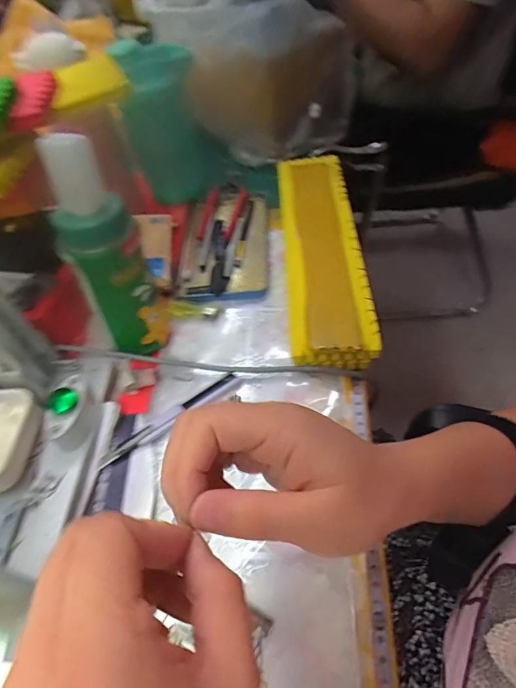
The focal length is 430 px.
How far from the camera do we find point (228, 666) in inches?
5.33

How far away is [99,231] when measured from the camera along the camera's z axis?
0.325 meters

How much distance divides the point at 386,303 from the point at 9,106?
1.062 metres

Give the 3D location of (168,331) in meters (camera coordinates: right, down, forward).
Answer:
(-0.091, -0.012, 0.438)

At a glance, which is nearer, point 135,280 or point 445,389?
point 135,280

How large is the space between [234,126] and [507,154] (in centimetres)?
55.6

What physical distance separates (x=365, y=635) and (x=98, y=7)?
116.3 centimetres

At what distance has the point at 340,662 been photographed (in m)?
0.258

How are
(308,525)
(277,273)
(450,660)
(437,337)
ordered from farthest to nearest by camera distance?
(437,337)
(277,273)
(450,660)
(308,525)

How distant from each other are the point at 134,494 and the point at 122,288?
0.167 meters

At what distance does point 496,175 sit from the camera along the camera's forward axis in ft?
2.906

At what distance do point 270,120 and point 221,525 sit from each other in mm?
538

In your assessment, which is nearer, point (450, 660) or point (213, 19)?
point (450, 660)

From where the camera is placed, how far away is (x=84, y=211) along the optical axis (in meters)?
0.329

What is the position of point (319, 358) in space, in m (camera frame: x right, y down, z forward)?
(0.054, 0.013, 0.380)

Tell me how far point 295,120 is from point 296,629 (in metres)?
0.581

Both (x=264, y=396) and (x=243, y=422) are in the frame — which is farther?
(x=264, y=396)

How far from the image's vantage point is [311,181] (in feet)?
1.712

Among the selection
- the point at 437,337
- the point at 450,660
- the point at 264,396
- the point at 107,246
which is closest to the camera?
the point at 450,660

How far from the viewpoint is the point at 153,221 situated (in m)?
0.534

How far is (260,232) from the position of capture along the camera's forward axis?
1.723 feet

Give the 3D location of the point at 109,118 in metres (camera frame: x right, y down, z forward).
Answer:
(-0.172, -0.261, 0.499)

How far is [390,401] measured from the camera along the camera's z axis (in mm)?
1237
